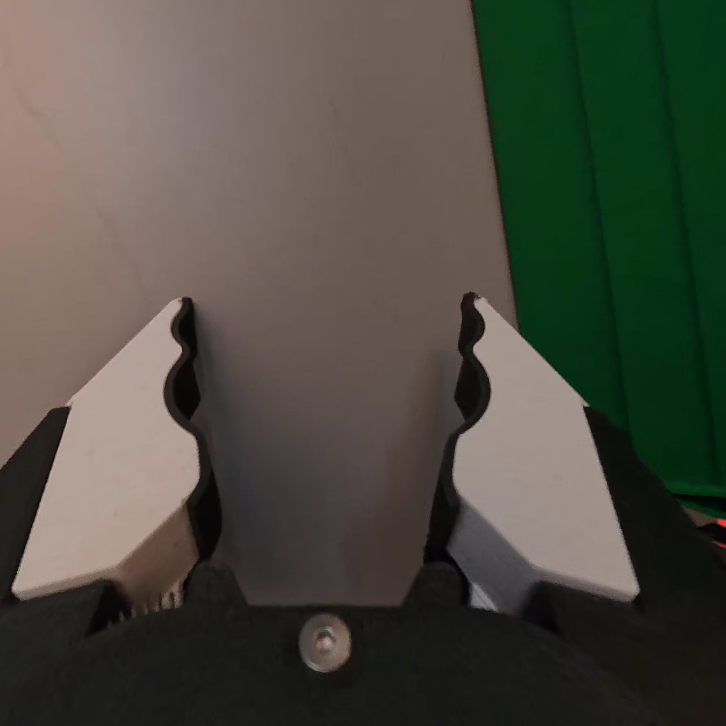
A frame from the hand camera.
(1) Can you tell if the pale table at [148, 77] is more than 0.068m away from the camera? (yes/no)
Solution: yes
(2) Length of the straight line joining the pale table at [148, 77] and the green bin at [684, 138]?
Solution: Straight line: 0.158m.
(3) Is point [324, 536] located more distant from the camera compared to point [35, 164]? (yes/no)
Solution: yes
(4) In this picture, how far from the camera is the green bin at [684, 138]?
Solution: Maybe 0.121m.
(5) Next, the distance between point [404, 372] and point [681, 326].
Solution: Roughly 0.085m in a straight line.
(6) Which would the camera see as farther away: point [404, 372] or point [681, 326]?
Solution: My answer is point [404, 372].
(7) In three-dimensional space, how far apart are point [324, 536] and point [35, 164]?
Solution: Looks like 0.151m.
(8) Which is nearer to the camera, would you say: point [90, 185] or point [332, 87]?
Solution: The nearer one is point [90, 185].
